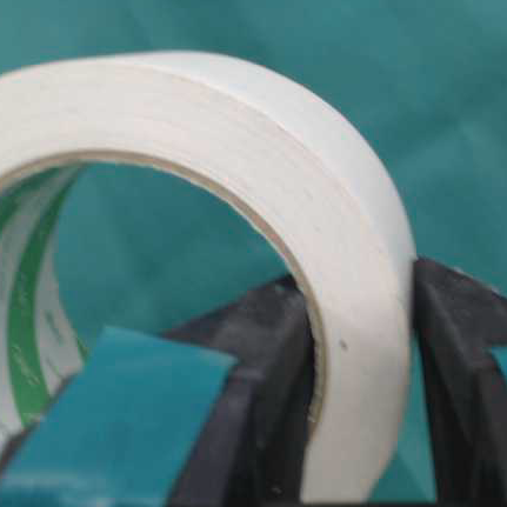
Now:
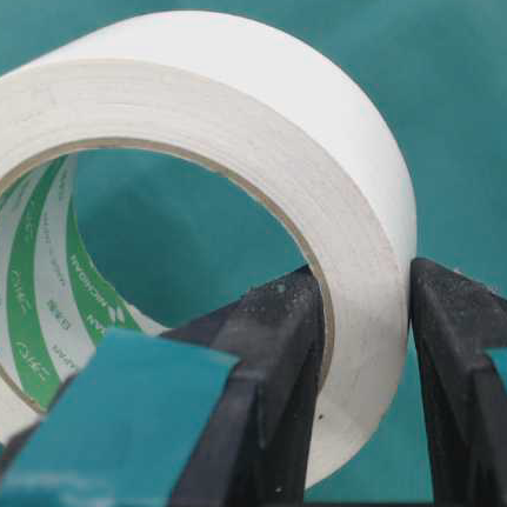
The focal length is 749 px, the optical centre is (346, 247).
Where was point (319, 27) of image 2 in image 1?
hidden
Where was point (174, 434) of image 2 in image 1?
on the gripper
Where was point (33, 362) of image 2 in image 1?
out of view
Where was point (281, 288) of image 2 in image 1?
on the gripper
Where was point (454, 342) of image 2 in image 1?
on the gripper
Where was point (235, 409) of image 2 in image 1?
on the gripper
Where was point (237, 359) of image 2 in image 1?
on the gripper
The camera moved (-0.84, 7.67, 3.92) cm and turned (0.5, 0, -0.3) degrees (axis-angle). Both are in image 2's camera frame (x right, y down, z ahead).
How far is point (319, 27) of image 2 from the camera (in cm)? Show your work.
Same point in image 1: hidden, so can't triangulate
Estimated depth ≈ 34.8 cm
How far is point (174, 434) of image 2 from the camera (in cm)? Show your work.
Same point in image 1: it moves with the camera, so can't triangulate
Estimated depth ≈ 7.4 cm
